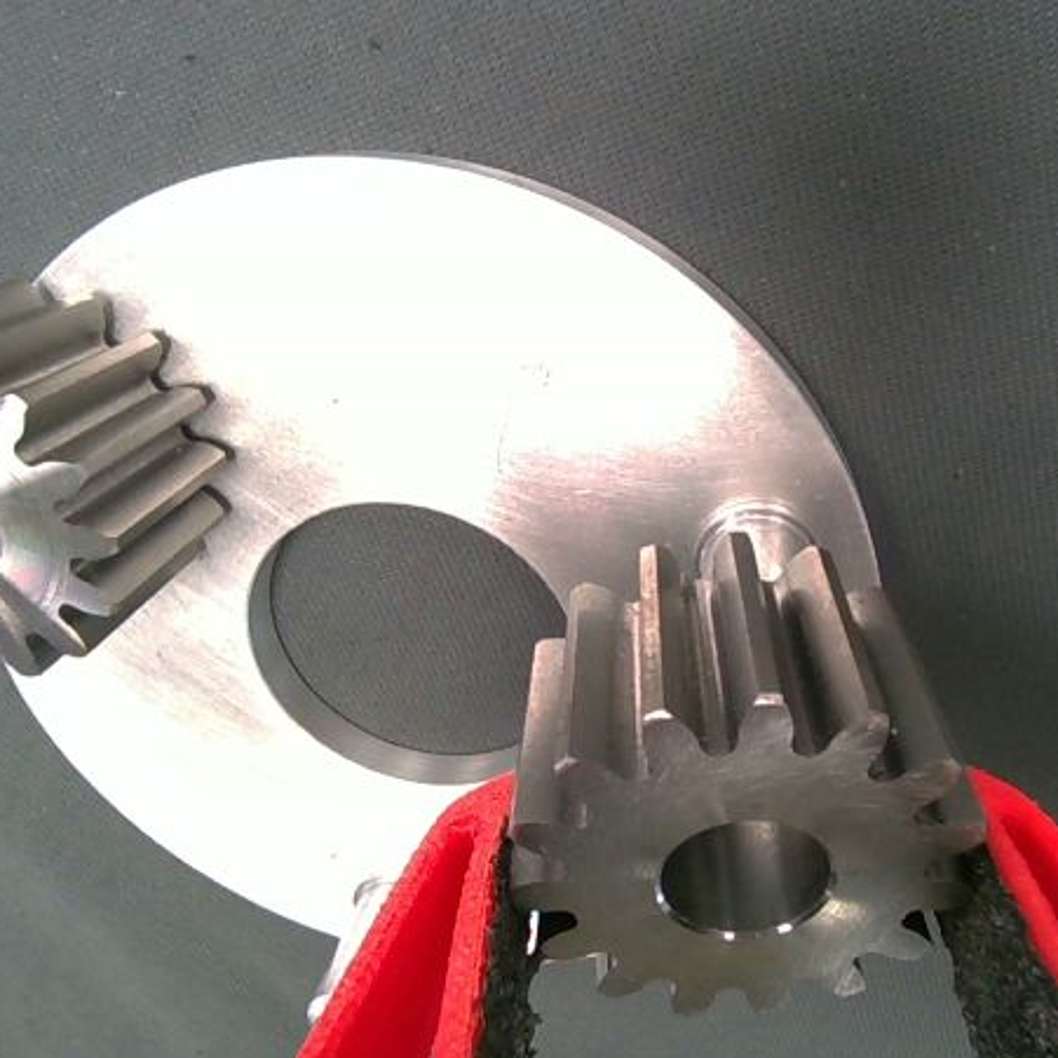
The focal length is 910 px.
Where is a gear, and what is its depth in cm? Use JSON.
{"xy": [50, 498], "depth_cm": 9.6}
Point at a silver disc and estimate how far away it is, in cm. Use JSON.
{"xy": [446, 338], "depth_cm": 11.2}
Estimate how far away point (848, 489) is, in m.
0.12
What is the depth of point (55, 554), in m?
0.10
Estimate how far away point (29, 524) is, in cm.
9.7
